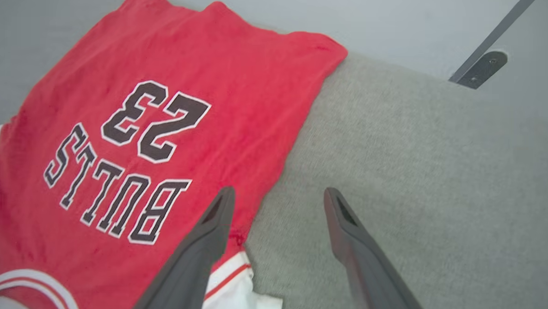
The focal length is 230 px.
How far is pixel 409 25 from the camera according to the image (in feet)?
1.259

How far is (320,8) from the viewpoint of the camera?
0.412 meters

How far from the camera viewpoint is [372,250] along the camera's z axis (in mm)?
72

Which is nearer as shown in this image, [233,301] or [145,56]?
[233,301]

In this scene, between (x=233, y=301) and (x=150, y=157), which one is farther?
(x=150, y=157)

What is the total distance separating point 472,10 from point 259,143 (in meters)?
0.393

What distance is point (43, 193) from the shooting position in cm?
23.1

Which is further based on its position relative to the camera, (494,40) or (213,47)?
(494,40)

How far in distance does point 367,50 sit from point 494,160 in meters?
0.312

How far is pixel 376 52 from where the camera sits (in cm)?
45.2

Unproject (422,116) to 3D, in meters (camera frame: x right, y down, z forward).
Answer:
(0.169, -0.043, 0.256)

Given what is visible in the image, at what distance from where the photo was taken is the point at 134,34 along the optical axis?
30.8 centimetres

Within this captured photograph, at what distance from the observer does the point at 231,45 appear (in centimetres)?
29.3

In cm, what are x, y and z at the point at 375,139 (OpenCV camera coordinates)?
(10.7, -1.6, 24.1)

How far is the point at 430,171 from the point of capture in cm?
22.8

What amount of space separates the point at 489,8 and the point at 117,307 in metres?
0.591

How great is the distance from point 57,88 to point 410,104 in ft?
1.379

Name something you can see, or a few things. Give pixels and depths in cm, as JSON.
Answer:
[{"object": "metal bar", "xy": [483, 64], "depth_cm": 41.9}]
